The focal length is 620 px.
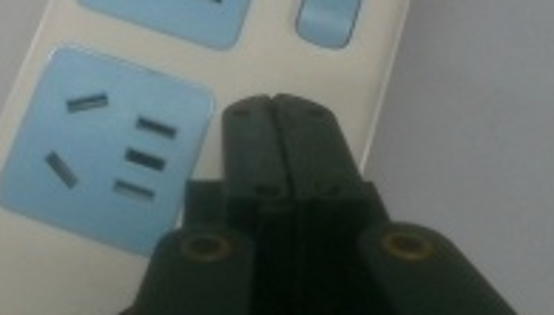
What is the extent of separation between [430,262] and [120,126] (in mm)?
67

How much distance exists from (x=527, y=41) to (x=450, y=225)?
52mm

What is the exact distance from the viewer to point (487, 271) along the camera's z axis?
15.4 cm

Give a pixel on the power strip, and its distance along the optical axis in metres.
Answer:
[44,234], 0.112 metres

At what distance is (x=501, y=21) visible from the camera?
0.163 m

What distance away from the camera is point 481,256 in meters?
0.154

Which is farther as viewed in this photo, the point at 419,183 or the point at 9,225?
the point at 419,183

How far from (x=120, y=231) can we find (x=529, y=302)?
99 mm

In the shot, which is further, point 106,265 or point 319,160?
point 106,265

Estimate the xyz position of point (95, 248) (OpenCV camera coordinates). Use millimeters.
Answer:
(-34, 17, 113)

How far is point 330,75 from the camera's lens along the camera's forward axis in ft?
0.407

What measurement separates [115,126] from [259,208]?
0.157 ft

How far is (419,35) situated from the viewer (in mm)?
160

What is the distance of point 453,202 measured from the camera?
0.155m

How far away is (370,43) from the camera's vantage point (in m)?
0.126

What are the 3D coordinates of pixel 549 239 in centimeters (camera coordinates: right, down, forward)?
(6.5, 1.9, 15.7)

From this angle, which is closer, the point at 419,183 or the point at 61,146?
the point at 61,146

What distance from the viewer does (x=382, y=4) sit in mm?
128
